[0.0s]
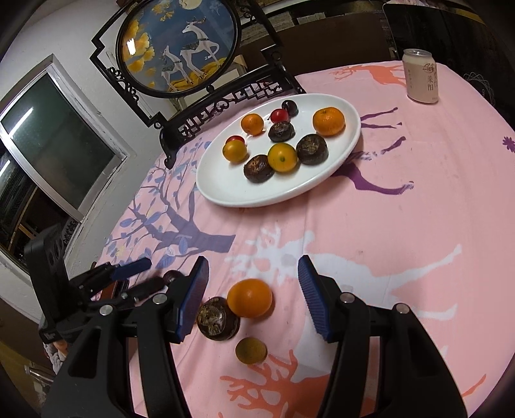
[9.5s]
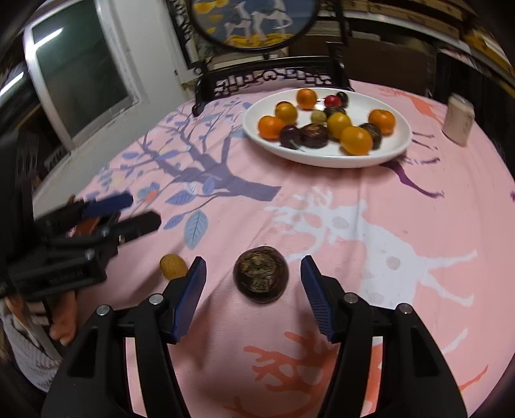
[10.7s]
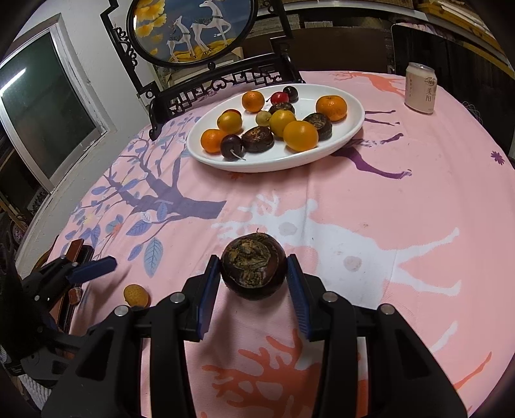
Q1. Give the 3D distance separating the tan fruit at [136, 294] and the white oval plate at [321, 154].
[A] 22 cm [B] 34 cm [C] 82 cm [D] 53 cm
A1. A

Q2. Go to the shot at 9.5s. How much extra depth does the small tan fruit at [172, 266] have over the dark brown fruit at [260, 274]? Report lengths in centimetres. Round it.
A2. 2 cm

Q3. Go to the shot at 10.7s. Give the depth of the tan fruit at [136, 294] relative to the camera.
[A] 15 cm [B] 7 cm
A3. A

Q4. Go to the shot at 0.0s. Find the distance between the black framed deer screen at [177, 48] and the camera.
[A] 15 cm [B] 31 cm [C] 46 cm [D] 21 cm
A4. B

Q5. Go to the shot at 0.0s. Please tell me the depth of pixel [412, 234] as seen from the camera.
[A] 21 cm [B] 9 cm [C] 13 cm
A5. C

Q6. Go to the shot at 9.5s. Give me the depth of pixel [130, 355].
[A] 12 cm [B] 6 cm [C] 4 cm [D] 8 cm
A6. A

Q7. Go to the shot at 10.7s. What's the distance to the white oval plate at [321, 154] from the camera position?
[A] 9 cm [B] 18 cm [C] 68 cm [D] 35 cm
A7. B

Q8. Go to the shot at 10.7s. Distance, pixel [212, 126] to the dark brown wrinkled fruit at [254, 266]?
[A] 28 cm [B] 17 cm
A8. A

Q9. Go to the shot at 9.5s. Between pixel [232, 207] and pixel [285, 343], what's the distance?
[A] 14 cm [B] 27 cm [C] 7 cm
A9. A

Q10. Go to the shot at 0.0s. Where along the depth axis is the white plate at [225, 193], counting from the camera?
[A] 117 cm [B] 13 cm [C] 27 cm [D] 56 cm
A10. C

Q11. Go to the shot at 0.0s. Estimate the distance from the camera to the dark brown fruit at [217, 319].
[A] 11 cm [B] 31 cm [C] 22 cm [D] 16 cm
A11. D

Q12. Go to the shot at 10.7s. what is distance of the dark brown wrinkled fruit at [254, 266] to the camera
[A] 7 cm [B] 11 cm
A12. B

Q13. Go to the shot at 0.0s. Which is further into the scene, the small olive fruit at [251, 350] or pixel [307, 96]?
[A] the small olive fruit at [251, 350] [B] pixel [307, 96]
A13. B

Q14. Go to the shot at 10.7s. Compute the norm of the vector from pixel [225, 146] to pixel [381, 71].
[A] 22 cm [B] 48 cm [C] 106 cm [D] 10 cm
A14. C

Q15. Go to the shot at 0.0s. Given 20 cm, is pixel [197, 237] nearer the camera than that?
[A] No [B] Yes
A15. A

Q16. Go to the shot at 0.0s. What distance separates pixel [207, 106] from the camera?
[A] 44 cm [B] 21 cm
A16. A

